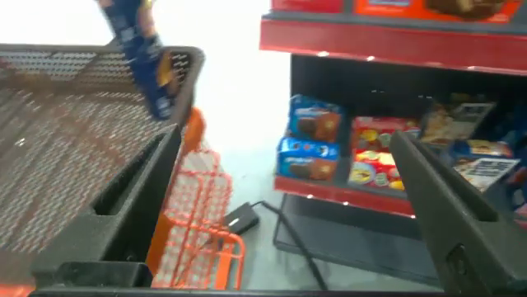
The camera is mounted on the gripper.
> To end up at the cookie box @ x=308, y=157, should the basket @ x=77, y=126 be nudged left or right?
Right
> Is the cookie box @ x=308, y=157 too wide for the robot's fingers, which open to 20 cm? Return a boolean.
False
